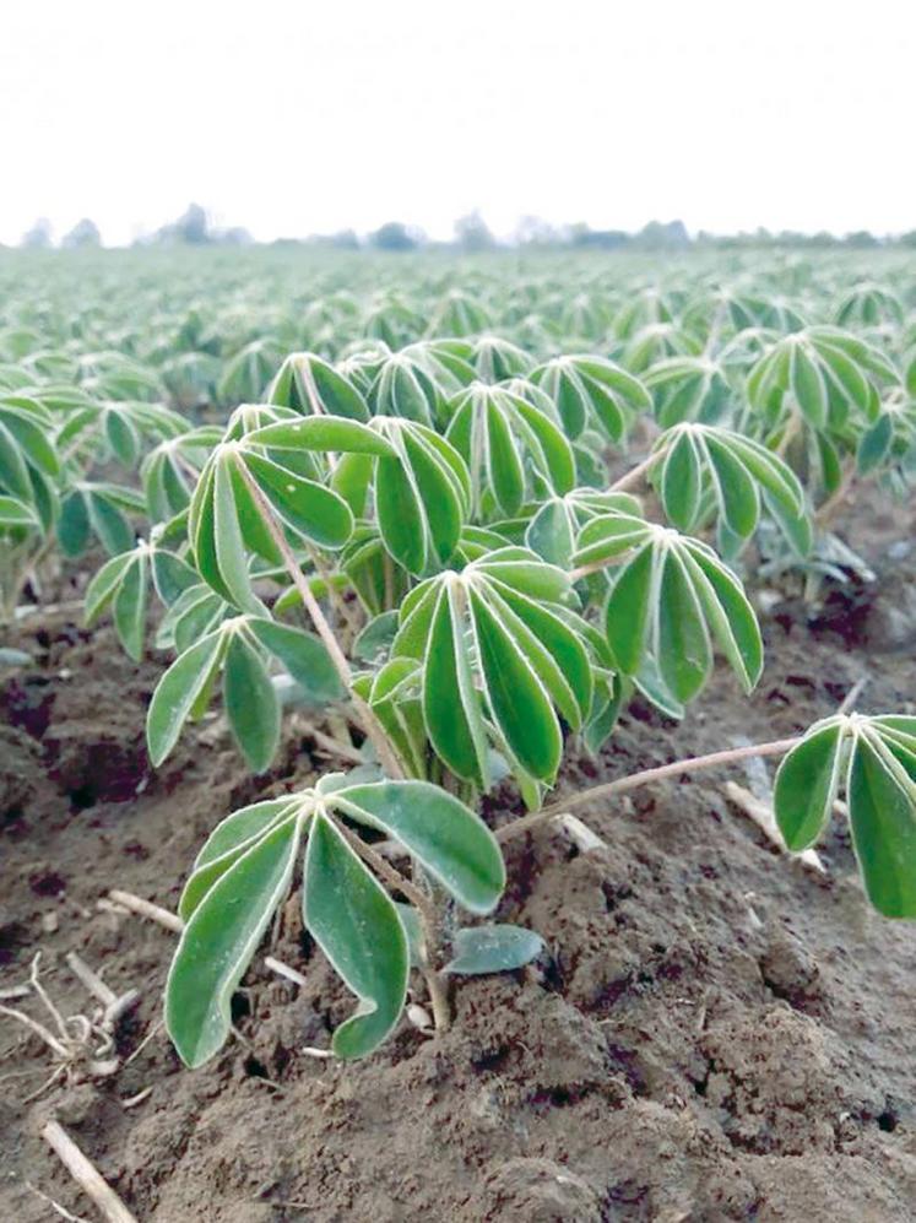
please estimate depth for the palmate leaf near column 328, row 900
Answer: 26.0 cm
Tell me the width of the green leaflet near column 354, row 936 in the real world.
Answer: 1.2 cm
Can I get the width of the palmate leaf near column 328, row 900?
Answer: 5.2 cm
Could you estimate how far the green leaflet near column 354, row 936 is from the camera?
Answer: 26.0 cm
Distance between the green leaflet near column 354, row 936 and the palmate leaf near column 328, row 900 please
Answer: 0.7 cm
